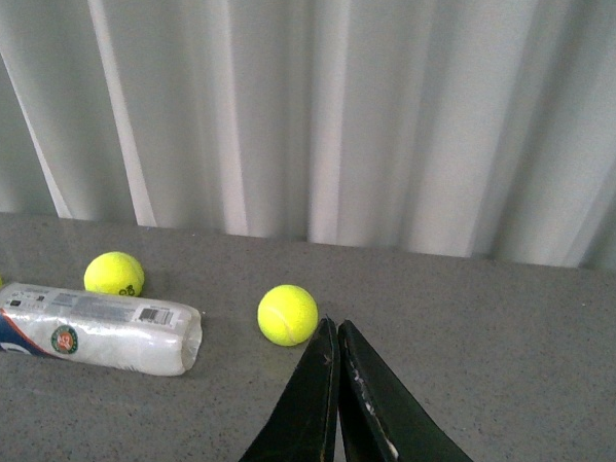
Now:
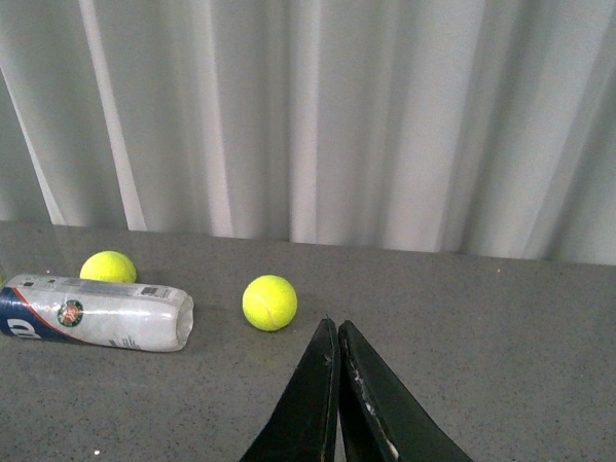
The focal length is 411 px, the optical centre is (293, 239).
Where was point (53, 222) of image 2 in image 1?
[60, 215]
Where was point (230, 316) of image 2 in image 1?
[244, 326]
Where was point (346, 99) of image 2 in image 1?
[375, 89]
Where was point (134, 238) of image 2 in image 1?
[143, 234]
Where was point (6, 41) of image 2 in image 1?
[5, 21]
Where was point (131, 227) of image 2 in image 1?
[140, 222]
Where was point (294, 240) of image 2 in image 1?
[313, 240]
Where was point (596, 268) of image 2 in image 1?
out of view
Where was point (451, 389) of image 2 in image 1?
[489, 421]
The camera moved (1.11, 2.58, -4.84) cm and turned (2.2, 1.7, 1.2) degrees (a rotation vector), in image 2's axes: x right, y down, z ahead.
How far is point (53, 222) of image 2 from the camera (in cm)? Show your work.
Match in image 1: (60, 215)
Lens distortion: small
Corrected for the turn = (60, 215) rotated by (-2.2, -1.7, -1.2) degrees = (44, 236)
Shift in y = 236 − 222 = 14 px
Pixels from centre = 236 − 239 = -3 px
Depth = (focal length × move down − pixels from centre × move ahead) / shift = (411 × 2.58 − (-3) × (-4.84)) / 14 = (1060.38 − 14.52) / 14 = 1045.86 / 14 = 74.7 cm
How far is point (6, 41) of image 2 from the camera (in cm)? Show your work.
Match in image 1: (5, 21)
Lens distortion: small
Corrected for the turn = (5, 21) rotated by (-2.2, -1.7, -1.2) degrees = (-12, 43)
Shift in x = -12 − 6 = -18 px
Pixels from centre = -12 − 293 = -305 px
Depth = (focal length × move right − pixels from centre × move ahead) / shift = (411 × 1.11 − (-305) × (-4.84)) / (-18) = (456.21 − 1476.2) / (-18) = -1019.99 / (-18) = 56.7 cm
